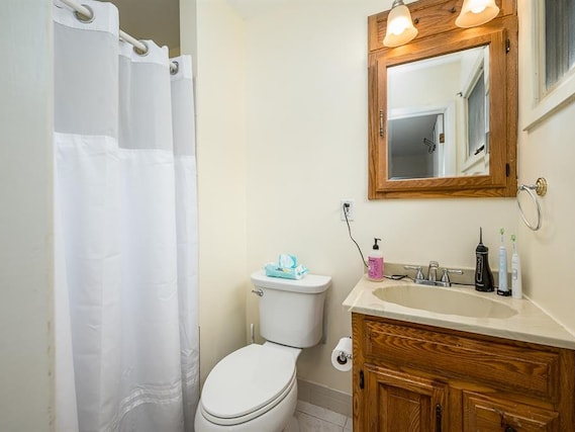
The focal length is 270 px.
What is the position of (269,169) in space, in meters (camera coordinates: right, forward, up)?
(-0.12, 1.70, 0.30)

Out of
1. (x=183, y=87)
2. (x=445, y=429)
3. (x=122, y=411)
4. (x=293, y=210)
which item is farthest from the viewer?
(x=293, y=210)

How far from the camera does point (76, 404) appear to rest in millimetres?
892

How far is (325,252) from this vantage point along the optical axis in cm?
155

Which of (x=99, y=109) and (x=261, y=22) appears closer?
(x=99, y=109)

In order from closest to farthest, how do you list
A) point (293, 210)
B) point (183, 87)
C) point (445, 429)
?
point (445, 429), point (183, 87), point (293, 210)

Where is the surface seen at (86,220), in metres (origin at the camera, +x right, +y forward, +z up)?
(-0.72, 0.94, -0.01)

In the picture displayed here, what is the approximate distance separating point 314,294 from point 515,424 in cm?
83

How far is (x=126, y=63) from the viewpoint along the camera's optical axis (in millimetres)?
1117

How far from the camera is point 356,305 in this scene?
3.34ft

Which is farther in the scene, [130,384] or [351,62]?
[351,62]

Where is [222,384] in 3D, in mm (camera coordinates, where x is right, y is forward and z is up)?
(-267, 1091, -692)

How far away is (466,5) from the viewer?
118 cm

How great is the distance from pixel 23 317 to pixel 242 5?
195 centimetres

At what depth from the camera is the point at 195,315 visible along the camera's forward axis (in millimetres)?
1323

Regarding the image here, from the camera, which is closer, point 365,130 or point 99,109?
point 99,109

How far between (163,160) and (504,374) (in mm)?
1470

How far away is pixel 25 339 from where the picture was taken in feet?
1.03

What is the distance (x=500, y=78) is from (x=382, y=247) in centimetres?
92

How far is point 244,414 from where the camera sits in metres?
0.95

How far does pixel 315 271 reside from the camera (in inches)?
61.8

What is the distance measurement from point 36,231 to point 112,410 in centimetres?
106

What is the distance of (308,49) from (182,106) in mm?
833
